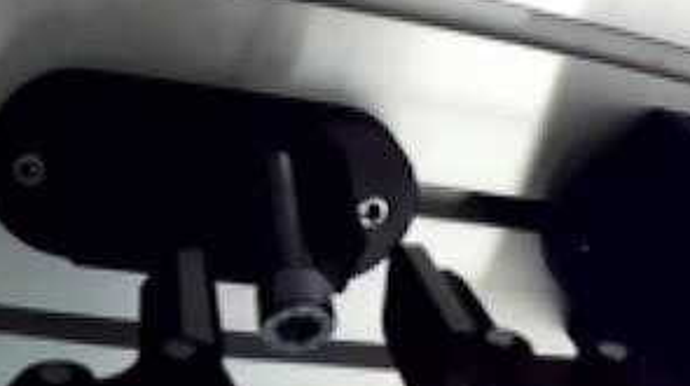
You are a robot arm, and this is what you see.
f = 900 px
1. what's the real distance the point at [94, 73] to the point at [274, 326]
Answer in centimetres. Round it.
7
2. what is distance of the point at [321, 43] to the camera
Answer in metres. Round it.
0.21
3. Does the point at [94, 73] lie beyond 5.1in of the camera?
Yes
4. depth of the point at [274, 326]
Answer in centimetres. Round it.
17
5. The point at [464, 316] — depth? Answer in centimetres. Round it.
16
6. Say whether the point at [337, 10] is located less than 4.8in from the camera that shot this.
No
